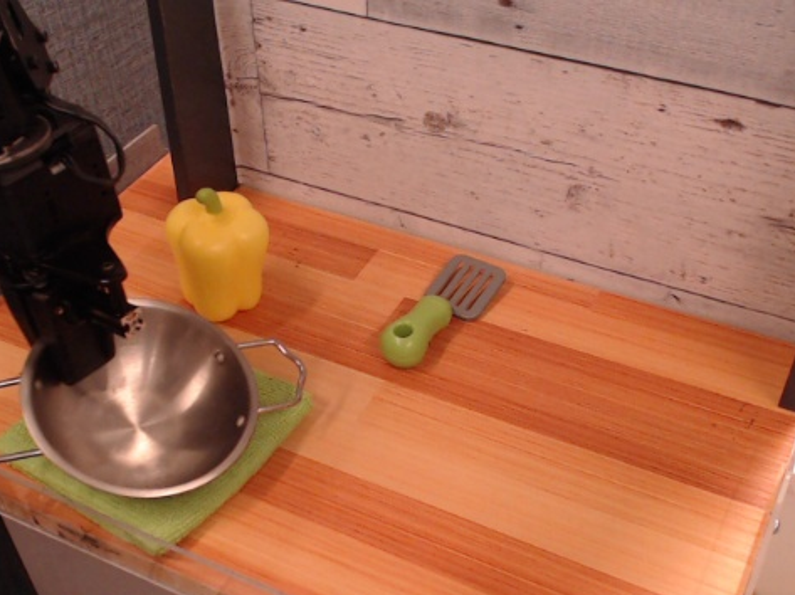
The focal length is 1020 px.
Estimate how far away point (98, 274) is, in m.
0.390
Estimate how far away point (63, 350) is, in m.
0.426
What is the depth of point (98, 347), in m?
0.448
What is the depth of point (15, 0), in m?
0.363
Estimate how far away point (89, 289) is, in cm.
41.7
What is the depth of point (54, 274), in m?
0.415
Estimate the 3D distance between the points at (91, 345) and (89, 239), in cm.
5.3
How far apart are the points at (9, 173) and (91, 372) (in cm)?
10.0
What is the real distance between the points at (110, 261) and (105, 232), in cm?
2.5
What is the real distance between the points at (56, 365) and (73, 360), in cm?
2.7
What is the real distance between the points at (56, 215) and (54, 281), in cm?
2.7
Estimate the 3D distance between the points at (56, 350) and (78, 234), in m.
0.051
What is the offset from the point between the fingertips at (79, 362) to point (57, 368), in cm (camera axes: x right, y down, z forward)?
-0.9, 0.3, -0.1
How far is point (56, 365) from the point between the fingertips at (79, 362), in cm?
1.0
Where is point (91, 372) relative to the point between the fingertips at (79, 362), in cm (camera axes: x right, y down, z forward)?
0.7, 0.5, -0.7
